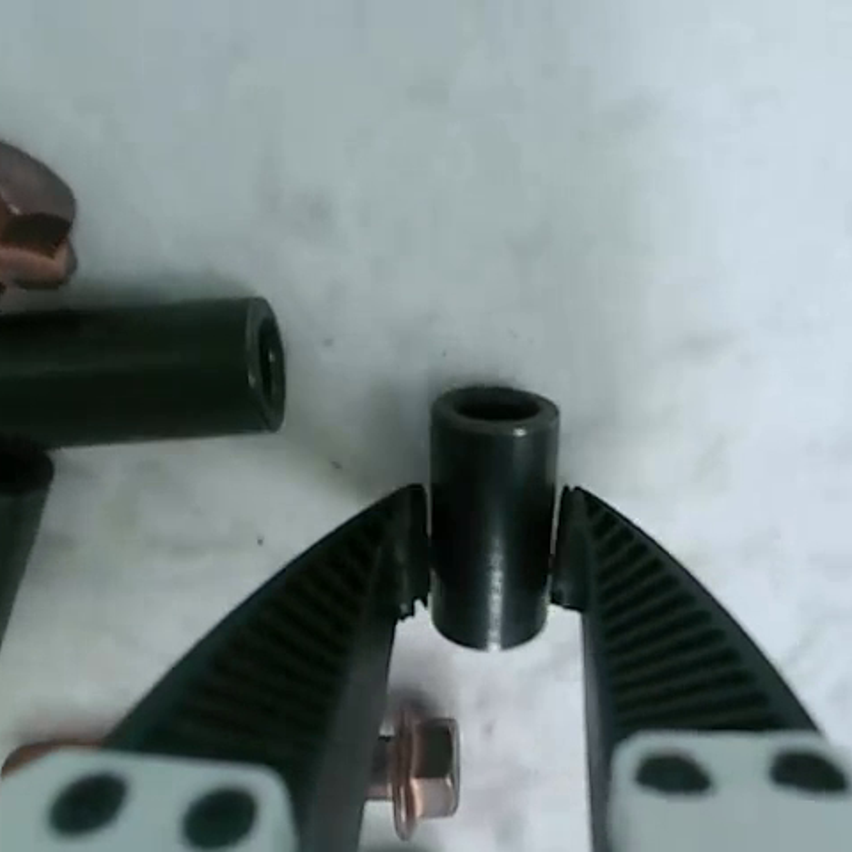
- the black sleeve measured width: 0.02 m.
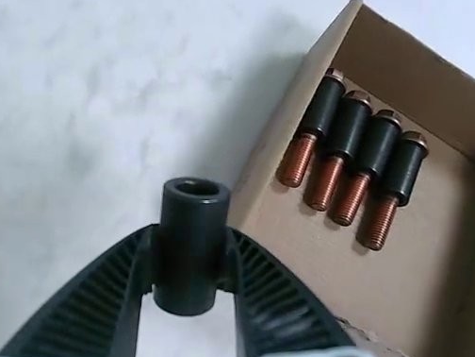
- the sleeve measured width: 0.02 m.
